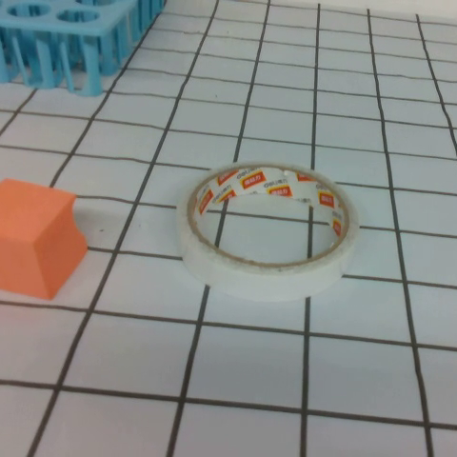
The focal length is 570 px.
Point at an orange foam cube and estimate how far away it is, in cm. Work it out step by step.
Location: (28, 239)
Endpoints: (19, 293), (42, 186)
Span in pixels = √((42 - 19)² + (293 - 186)²) = 109 px
Physical span ≈ 4.9 cm
Depth = focal length · physical span / span in pixels = 570 · 4.9 / 109 = 25.6 cm
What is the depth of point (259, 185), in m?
0.327
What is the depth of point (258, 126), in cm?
38.7
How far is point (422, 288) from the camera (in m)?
0.286
